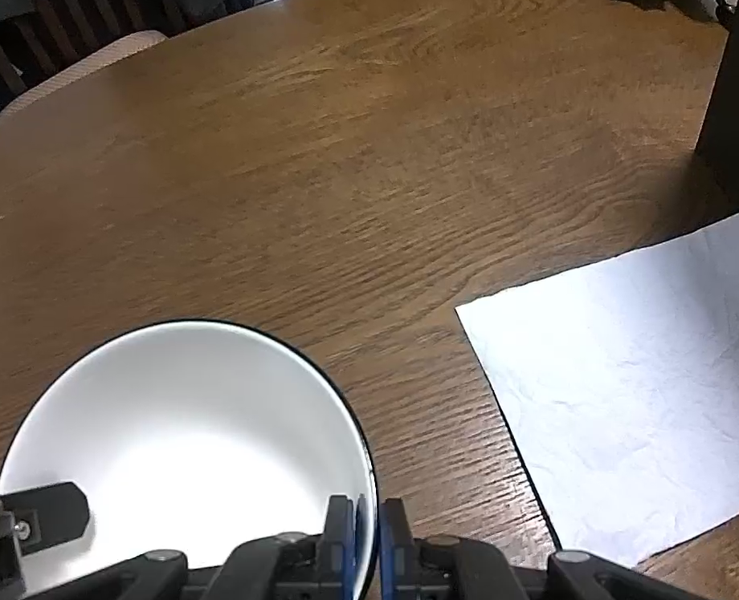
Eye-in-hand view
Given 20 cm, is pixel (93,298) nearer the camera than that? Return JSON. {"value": false}
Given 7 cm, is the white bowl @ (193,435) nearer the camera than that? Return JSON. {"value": false}
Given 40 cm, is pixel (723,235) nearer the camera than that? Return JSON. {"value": true}
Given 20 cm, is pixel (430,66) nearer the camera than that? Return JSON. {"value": false}
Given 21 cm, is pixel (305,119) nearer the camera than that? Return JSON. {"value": false}
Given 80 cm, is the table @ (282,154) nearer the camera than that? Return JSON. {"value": true}
